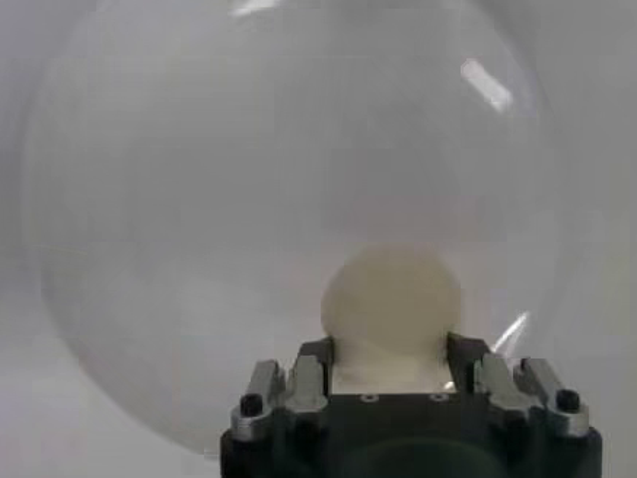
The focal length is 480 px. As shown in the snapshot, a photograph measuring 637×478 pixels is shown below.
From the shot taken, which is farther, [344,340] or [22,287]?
[22,287]

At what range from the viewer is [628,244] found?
350 mm

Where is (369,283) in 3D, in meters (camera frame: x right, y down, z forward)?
(0.025, 0.021, 0.230)

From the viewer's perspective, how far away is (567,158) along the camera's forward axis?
0.33m

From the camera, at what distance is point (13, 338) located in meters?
0.29

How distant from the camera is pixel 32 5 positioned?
0.898ft

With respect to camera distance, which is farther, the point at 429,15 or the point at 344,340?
the point at 429,15

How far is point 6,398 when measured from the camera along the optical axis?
0.29 m

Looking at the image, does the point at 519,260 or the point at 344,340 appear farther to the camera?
the point at 519,260

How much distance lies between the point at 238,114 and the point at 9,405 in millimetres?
211

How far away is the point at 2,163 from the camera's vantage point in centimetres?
27.9

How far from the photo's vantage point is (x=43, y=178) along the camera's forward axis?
0.26 meters

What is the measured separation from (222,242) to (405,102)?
0.473 feet

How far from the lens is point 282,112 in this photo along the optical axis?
0.962ft

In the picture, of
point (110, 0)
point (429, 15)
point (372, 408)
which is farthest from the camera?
point (429, 15)

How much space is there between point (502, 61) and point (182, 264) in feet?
0.77

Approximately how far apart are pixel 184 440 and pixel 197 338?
0.212ft

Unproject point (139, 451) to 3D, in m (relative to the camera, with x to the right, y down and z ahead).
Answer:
(-0.108, 0.129, 0.304)

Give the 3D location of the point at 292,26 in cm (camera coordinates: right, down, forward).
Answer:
(-1.5, -12.5, 28.5)

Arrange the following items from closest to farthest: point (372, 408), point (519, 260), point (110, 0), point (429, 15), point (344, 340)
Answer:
point (372, 408) → point (344, 340) → point (110, 0) → point (429, 15) → point (519, 260)

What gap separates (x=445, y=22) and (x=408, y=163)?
0.291 ft

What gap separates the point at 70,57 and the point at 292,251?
156mm

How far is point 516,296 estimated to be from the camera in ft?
1.09
